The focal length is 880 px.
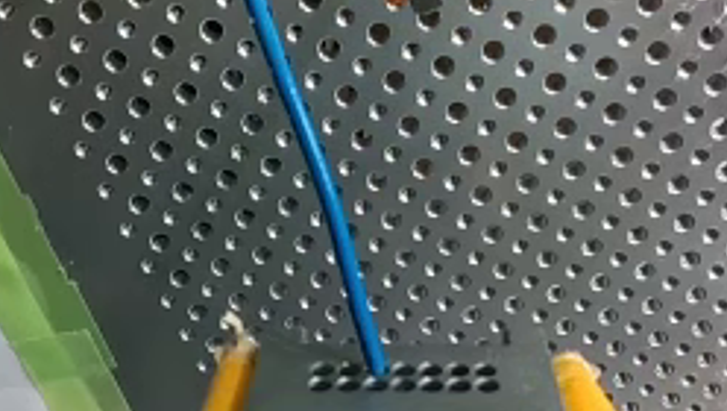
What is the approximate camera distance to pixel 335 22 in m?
0.339

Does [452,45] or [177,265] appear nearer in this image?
[452,45]

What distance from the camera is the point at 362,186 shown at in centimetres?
37.3

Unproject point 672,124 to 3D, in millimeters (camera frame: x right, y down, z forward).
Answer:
(125, -33, 356)

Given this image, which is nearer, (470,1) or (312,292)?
(470,1)

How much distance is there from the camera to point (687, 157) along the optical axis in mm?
363

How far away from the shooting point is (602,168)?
0.367 metres

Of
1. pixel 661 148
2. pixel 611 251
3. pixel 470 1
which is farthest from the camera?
pixel 611 251

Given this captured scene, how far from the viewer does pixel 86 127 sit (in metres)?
0.363

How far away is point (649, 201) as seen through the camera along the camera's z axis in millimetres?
374

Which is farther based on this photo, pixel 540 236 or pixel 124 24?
pixel 540 236

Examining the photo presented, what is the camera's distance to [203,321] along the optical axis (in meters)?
0.411

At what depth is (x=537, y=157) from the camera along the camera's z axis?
0.366 metres

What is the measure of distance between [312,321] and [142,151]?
11.0 cm

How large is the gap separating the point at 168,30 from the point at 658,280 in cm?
23.6

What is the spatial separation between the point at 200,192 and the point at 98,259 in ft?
0.196

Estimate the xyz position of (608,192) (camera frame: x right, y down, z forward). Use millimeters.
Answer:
(104, -6, 372)

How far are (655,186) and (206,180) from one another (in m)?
0.189

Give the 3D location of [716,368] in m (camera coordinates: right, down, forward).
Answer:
(0.171, 0.079, 0.419)

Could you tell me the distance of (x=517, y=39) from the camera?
0.340 m

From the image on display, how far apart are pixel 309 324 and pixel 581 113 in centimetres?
15.6

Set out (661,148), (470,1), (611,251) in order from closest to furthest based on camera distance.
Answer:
1. (470,1)
2. (661,148)
3. (611,251)

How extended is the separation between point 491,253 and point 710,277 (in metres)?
0.101
